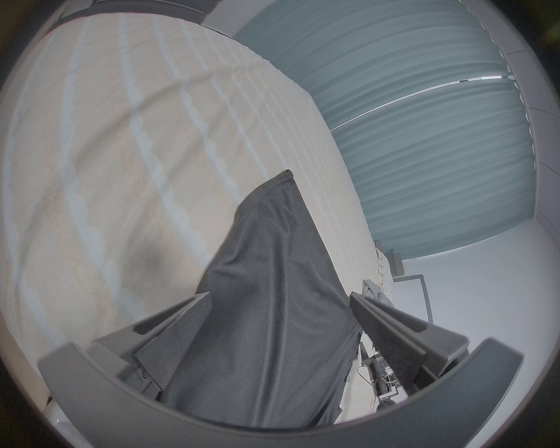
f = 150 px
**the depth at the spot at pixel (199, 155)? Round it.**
15 cm

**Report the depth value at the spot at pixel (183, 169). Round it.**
13 cm

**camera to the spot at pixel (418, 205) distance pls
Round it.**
117 cm

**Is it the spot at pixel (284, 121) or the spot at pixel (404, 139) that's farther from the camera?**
the spot at pixel (404, 139)

